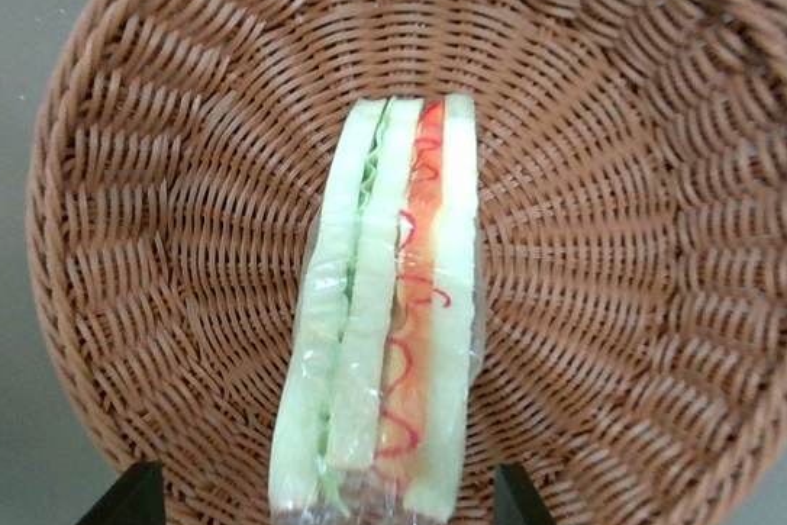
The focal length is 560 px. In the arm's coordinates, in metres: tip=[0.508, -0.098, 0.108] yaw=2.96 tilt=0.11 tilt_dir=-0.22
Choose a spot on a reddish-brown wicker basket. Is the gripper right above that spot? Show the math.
Reddish-brown wicker basket: pixel (647, 76)
Where the gripper would land: (333, 473)
Gap right in the picture: about 0.107 m
Gap up in the picture: about 0.123 m
Picture right, in the arm's axes = (cos(yaw), sin(yaw)) = (cos(2.96), sin(2.96)) = (-0.984, 0.181)
Picture up, in the arm's axes = (-sin(yaw), cos(yaw)) = (-0.181, -0.984)
Move = gap right * picture right + gap up * picture up = 0.107 * (-0.984, 0.181) + 0.123 * (-0.181, -0.984) = (-0.128, -0.102) m
Goal = tip + move = (0.508, -0.098) + (-0.128, -0.102) = (0.380, -0.200) m
Length of the move = sqrt((-0.128)^2 + (-0.102)^2) = 0.164 m
Lined up (within 0.02 m)? 0.164 >= 0.02, so no
